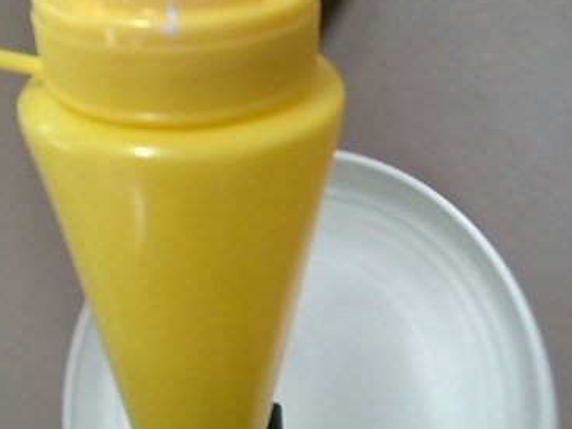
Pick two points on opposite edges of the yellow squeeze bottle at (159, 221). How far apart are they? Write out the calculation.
Real span ≈ 4.1 cm
Edges: (68, 246), (324, 178)
Span in the image = sqrt((324 - 68)^2 + (246 - 178)^2) = 265 px
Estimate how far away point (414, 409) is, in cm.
23.1
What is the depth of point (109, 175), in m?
0.079
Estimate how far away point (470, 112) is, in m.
0.260
